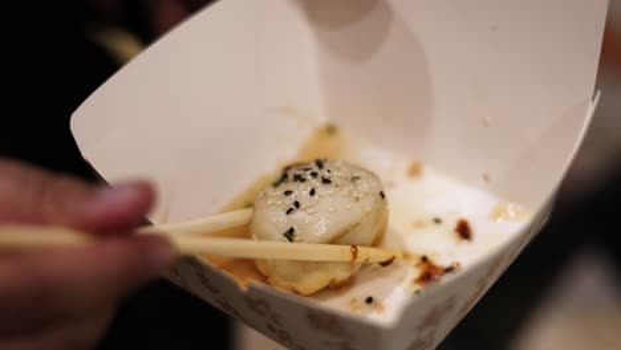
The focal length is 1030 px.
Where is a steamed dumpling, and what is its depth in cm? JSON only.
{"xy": [319, 219], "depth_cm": 36.5}
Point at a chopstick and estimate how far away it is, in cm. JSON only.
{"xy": [203, 224], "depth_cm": 33.3}
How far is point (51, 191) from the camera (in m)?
0.284
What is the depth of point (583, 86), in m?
0.376
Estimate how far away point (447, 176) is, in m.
0.431
